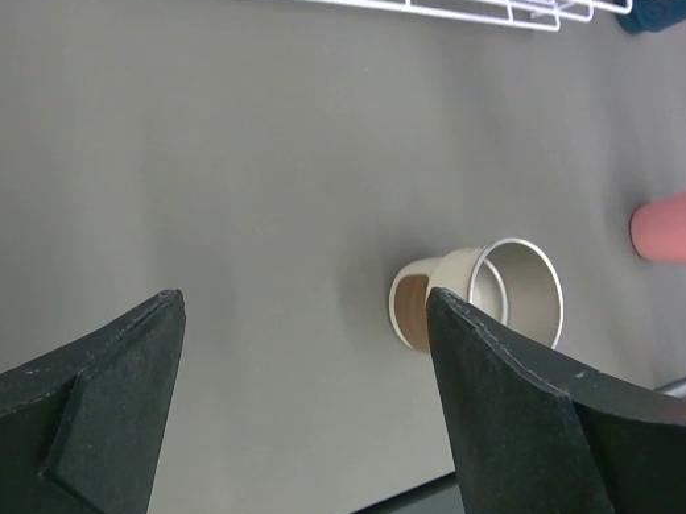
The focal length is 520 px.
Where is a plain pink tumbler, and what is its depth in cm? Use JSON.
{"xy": [673, 228], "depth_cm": 45.3}
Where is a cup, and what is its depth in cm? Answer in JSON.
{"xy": [507, 277], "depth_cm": 33.4}
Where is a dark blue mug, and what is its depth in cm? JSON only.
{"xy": [653, 13], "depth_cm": 50.3}
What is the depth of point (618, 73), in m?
0.512
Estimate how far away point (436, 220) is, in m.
0.380
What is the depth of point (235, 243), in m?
0.308
